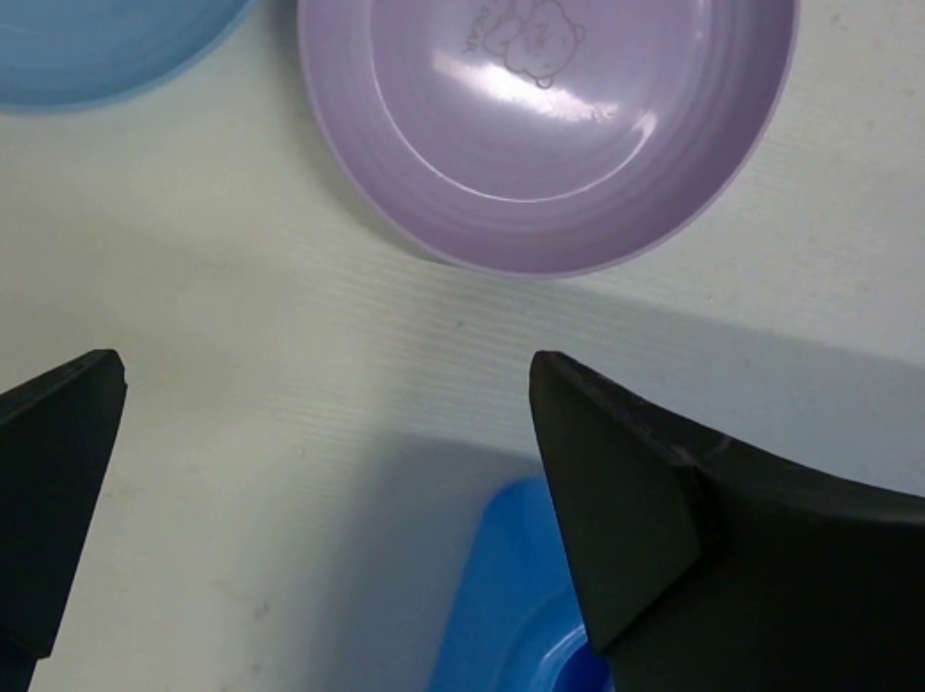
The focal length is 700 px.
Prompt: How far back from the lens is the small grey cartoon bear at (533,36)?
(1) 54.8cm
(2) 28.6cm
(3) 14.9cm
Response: 2

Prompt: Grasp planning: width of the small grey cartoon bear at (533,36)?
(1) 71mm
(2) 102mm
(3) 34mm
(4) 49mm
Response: 3

